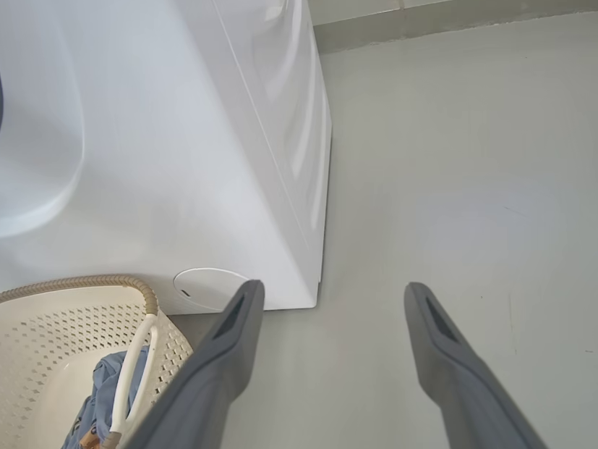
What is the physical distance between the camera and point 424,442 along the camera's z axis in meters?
0.333

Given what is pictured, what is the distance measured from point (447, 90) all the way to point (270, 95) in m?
0.481

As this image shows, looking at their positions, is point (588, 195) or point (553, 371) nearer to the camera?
point (553, 371)

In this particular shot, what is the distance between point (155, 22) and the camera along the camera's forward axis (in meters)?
0.193

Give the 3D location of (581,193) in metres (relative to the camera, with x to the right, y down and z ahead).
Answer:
(0.386, -0.042, 0.453)

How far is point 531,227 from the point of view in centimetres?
44.4

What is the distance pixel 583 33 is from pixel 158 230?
876 millimetres

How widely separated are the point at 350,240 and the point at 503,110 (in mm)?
368

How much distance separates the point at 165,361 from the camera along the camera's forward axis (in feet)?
1.225

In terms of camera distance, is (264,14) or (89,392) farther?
(89,392)

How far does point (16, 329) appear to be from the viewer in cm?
47.0

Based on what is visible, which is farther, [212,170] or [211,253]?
[211,253]

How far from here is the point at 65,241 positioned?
369mm

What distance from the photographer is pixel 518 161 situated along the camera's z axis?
51.7 cm

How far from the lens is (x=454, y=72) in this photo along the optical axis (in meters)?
0.701

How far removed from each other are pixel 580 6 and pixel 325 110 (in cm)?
64.6

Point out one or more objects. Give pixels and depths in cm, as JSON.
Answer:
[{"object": "low skirting", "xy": [510, 16], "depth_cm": 76.1}]

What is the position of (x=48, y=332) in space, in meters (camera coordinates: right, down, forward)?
(-0.338, 0.146, 0.488)
